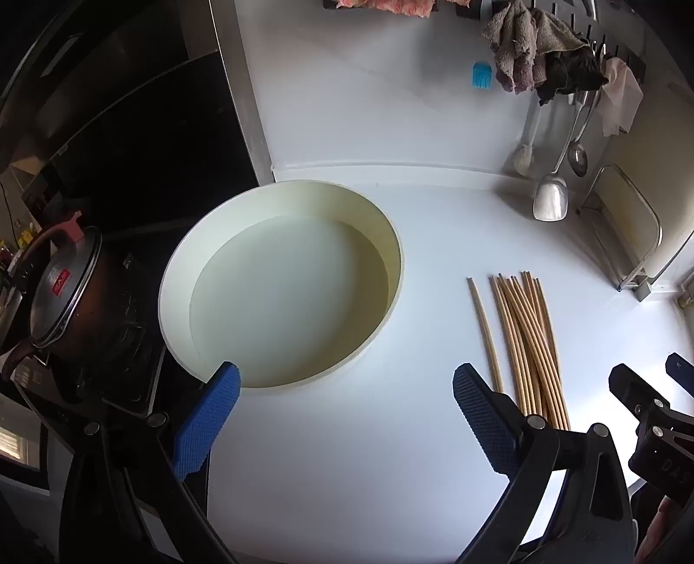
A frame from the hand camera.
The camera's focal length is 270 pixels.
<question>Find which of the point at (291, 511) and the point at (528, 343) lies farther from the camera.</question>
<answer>The point at (528, 343)</answer>
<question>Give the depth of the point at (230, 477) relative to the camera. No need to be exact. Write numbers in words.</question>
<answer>Two hundred seventeen millimetres</answer>
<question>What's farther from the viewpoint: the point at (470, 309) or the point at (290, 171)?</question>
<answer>The point at (290, 171)</answer>
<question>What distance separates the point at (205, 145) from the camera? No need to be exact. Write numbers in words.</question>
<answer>Three hundred twenty-eight millimetres</answer>
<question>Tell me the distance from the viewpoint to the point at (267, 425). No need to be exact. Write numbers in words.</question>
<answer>Two hundred fifty-three millimetres</answer>
